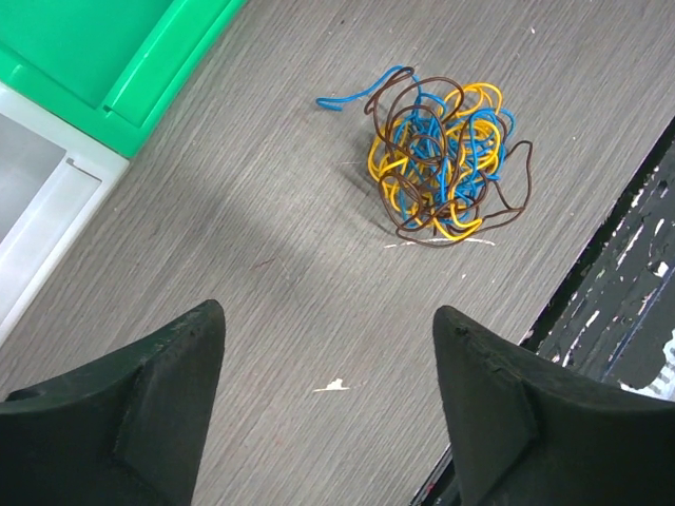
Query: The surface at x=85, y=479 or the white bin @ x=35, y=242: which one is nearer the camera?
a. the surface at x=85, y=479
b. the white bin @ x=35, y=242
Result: a
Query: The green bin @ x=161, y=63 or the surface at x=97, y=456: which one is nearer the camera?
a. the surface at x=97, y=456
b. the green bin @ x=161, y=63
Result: a
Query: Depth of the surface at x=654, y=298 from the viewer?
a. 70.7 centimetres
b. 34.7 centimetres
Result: b
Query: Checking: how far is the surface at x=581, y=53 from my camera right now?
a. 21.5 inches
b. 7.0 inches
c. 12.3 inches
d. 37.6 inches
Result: c
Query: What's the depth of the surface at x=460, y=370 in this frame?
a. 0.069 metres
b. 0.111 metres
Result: b
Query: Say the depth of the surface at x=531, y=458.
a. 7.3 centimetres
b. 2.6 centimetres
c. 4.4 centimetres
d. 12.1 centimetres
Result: a
